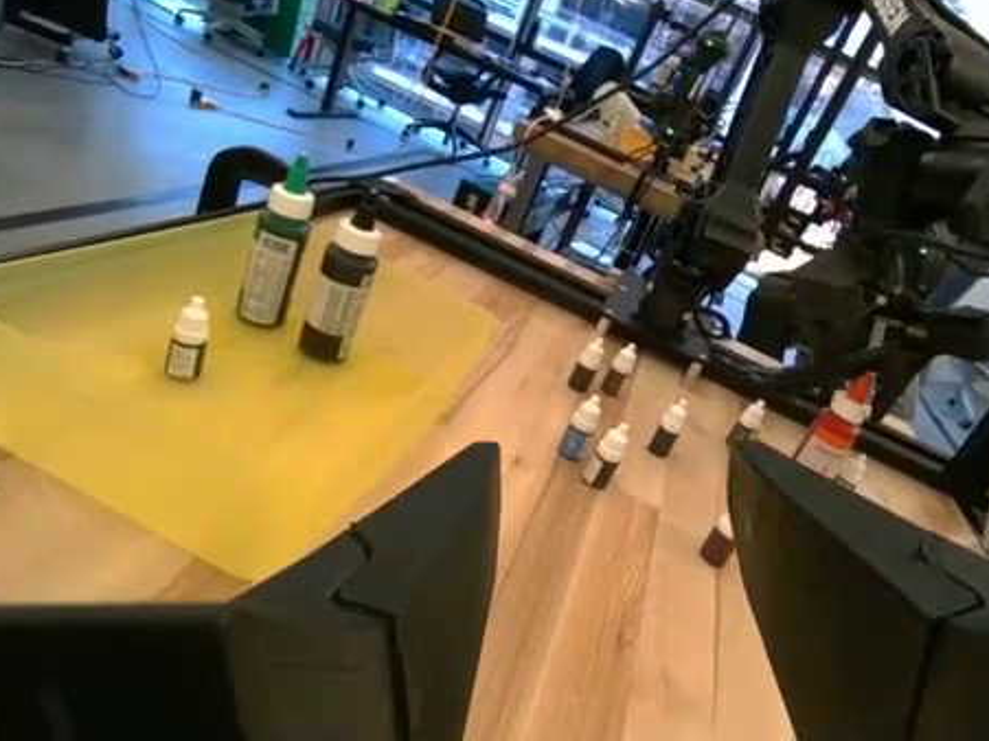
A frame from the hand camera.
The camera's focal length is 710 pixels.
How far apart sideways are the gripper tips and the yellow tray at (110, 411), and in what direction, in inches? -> Left: 7.6 in
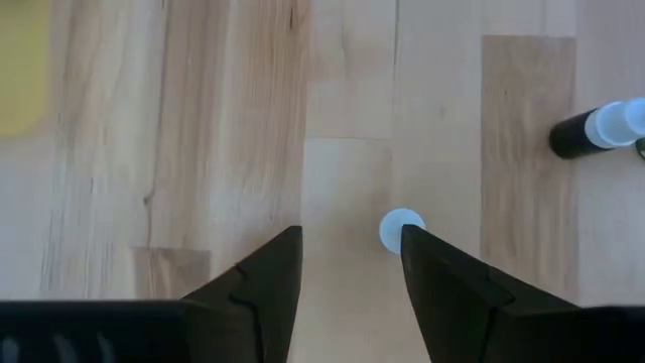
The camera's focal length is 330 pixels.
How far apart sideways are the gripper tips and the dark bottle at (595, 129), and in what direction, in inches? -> Right: 3.9 in
